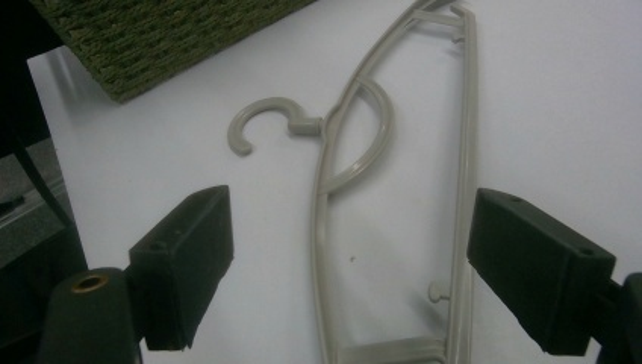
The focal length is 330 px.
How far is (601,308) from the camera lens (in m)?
0.065

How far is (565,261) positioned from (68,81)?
0.462 meters

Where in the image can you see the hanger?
(394, 188)

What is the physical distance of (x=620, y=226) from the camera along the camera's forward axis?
179 mm

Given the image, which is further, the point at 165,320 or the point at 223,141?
the point at 223,141

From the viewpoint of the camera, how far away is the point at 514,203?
0.279 ft

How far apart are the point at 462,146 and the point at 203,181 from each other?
18.7 cm

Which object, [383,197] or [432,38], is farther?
[432,38]

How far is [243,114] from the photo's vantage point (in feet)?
0.914

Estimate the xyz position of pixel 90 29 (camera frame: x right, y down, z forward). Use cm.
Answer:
(-19.5, -13.0, 27.7)

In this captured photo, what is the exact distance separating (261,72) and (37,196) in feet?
4.312

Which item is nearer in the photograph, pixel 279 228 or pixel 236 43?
pixel 279 228

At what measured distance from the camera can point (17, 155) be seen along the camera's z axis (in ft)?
4.220

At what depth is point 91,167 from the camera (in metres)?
0.275

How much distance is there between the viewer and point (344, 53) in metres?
0.315

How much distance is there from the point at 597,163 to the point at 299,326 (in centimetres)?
20.7

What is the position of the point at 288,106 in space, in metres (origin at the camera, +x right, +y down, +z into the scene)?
(-0.026, -0.063, 0.273)

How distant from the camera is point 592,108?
22.9 cm
